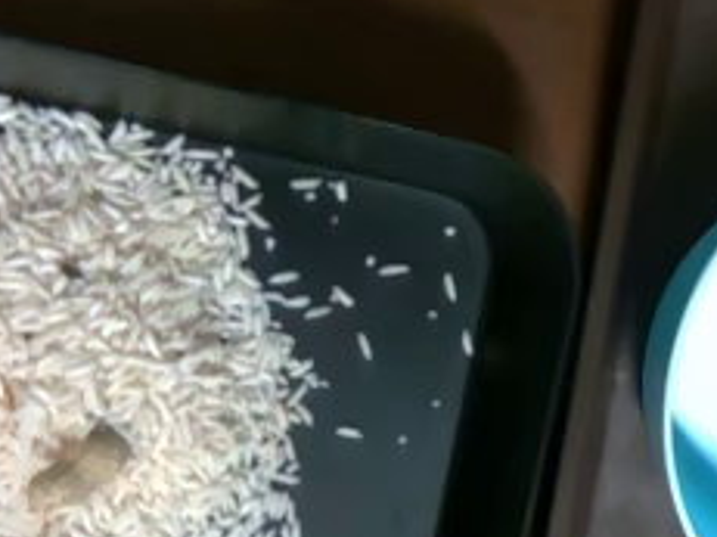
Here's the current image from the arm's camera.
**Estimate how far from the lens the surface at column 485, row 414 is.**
I'd say 235 millimetres.

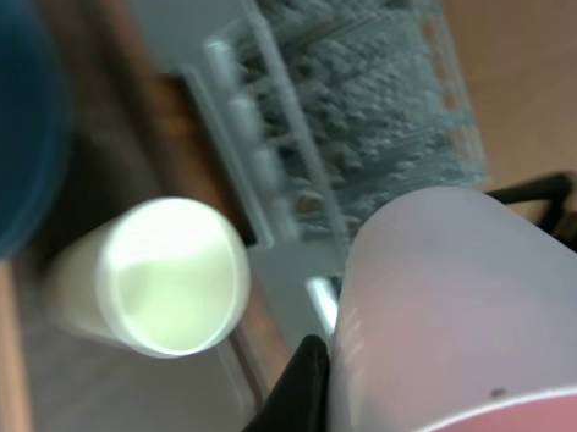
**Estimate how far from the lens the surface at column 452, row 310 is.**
I'd say 63 millimetres.

